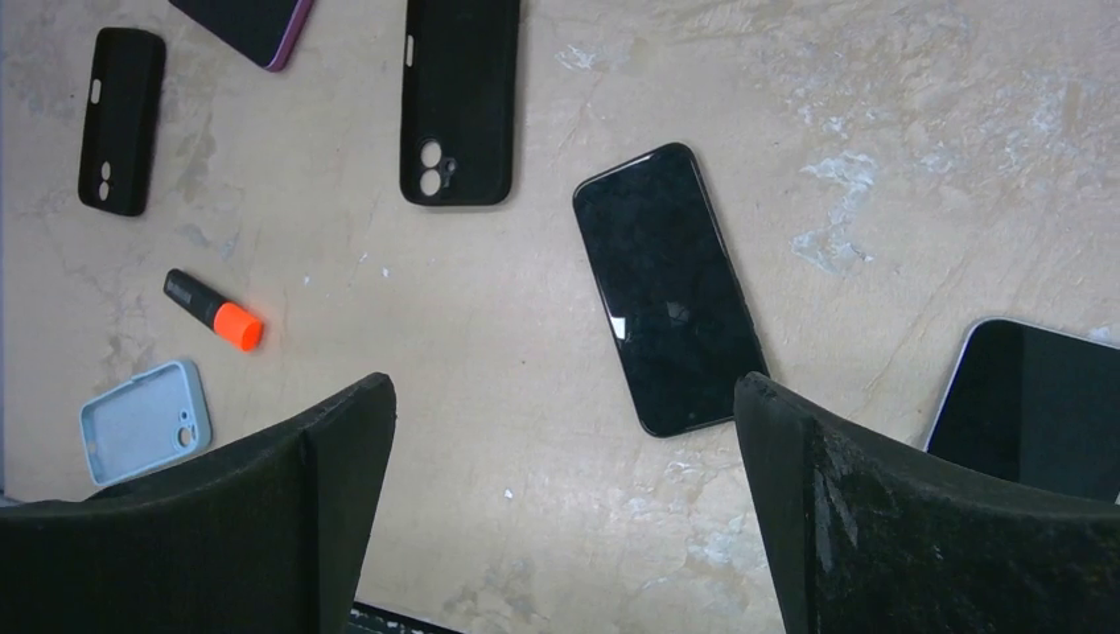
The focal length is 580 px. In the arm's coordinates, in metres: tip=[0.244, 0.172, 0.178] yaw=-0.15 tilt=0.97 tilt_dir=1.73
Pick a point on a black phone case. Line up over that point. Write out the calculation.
Black phone case: pixel (460, 75)
Going straight down, the gripper lands at: (696, 358)
Gap right in the picture ≈ -0.142 m
Gap up in the picture ≈ 0.171 m
Picture right, in the arm's axes = (cos(yaw), sin(yaw)) = (cos(-0.15), sin(-0.15)) = (0.989, -0.149)
Picture up, in the arm's axes = (-sin(yaw), cos(yaw)) = (0.149, 0.989)
Move = gap right × picture right + gap up × picture up = -0.142 × (0.989, -0.149) + 0.171 × (0.149, 0.989) = (-0.115, 0.190) m
Goal = tip + move = (0.244, 0.172) + (-0.115, 0.190) = (0.129, 0.362) m
Distance to move = √((-0.115)² + 0.190²) = 0.222 m
Lined up to begin with (within 0.02 m)? 0.222 ≥ 0.02, so no
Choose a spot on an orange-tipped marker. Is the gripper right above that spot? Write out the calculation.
Orange-tipped marker: pixel (215, 311)
Going straight down, the gripper lands at: (696, 358)
Gap right in the picture ≈ -0.351 m
Gap up in the picture ≈ 0.030 m
Picture right, in the arm's axes = (cos(yaw), sin(yaw)) = (cos(-0.15), sin(-0.15)) = (0.989, -0.149)
Picture up, in the arm's axes = (-sin(yaw), cos(yaw)) = (0.149, 0.989)
Move = gap right × picture right + gap up × picture up = -0.351 × (0.989, -0.149) + 0.030 × (0.149, 0.989) = (-0.343, 0.082) m
Goal = tip + move = (0.244, 0.172) + (-0.343, 0.082) = (-0.099, 0.254) m
Distance to move = √((-0.343)² + 0.082²) = 0.353 m
Lined up (within 0.02 m)? 0.353 ≥ 0.02, so no
